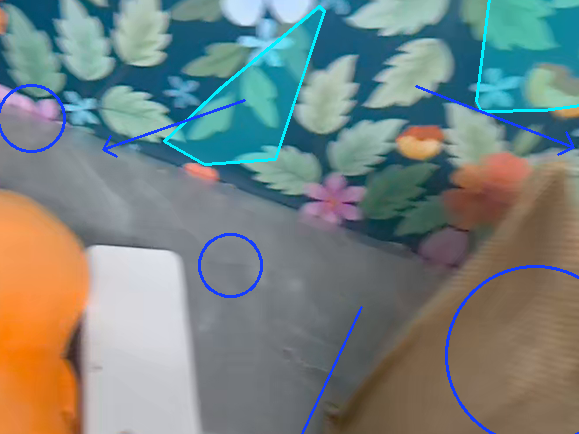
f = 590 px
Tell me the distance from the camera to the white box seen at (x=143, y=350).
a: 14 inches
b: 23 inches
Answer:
a
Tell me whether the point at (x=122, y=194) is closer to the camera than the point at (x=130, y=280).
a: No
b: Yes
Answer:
a
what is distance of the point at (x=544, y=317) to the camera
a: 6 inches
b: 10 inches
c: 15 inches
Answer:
b
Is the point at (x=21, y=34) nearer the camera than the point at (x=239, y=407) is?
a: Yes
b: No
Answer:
b
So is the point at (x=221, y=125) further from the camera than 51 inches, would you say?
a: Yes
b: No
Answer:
b
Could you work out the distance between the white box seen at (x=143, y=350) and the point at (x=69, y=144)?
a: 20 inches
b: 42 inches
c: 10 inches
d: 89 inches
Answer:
c
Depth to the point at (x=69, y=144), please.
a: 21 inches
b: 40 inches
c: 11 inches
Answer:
a
